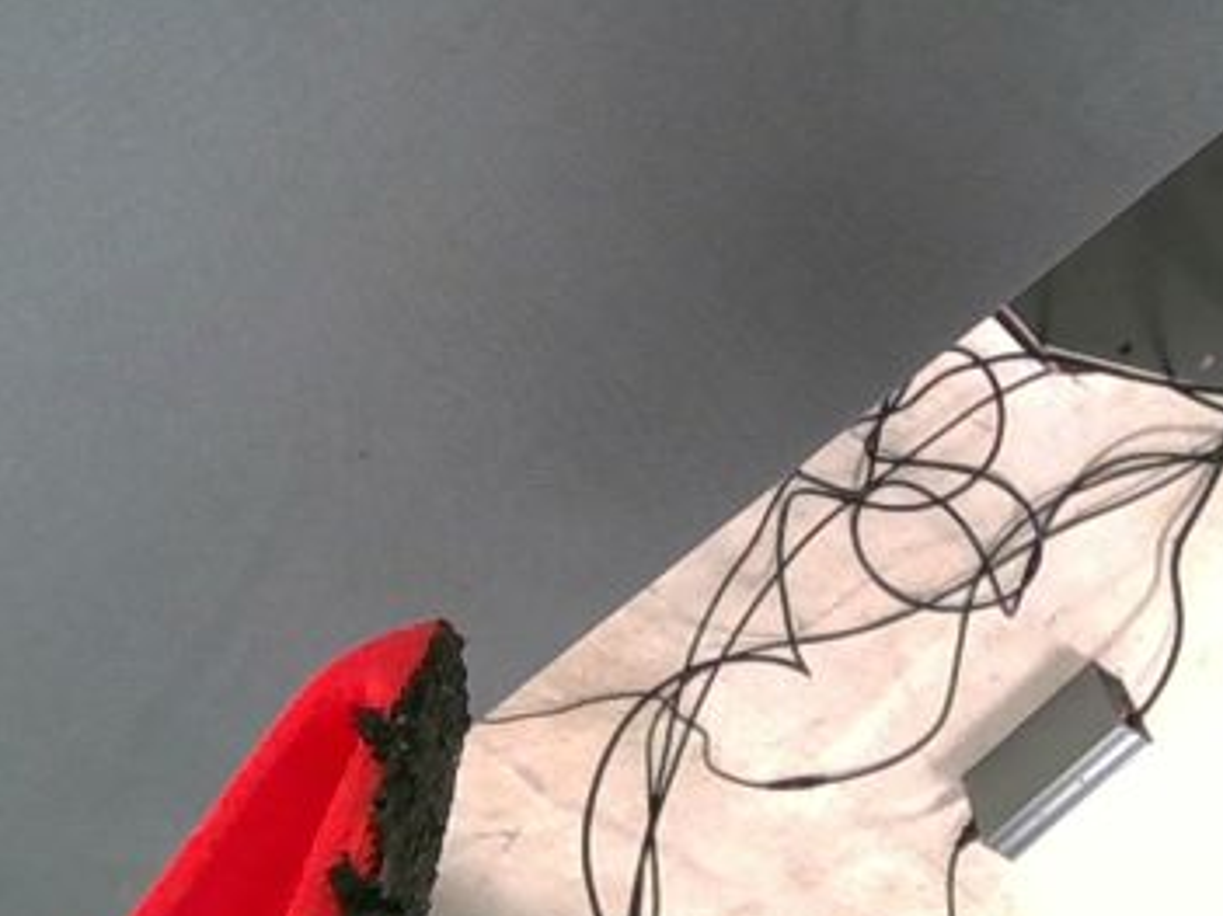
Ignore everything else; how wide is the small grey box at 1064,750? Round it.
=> It measures about 9cm.
